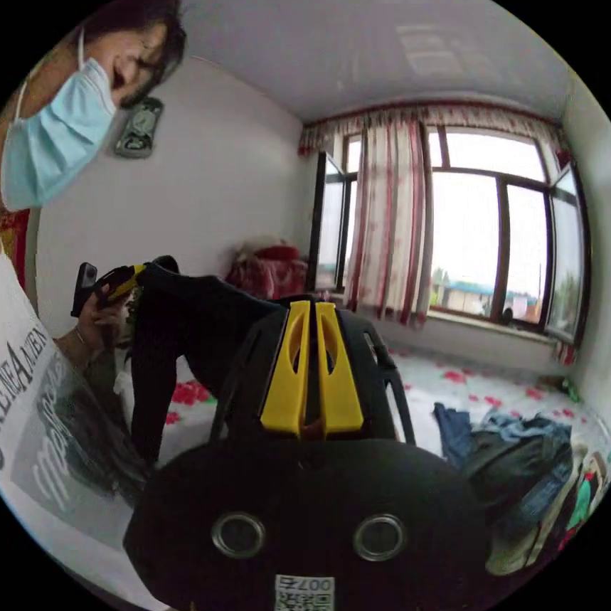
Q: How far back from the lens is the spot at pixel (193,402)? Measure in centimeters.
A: 106.8 centimeters
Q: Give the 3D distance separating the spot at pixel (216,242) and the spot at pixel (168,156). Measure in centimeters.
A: 108.3 centimeters
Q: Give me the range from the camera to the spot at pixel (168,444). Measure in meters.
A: 0.730 meters
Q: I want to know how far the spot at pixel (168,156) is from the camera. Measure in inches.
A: 53.4 inches
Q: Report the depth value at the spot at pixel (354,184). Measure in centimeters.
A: 267.8 centimeters
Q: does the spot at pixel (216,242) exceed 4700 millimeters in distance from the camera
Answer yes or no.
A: No
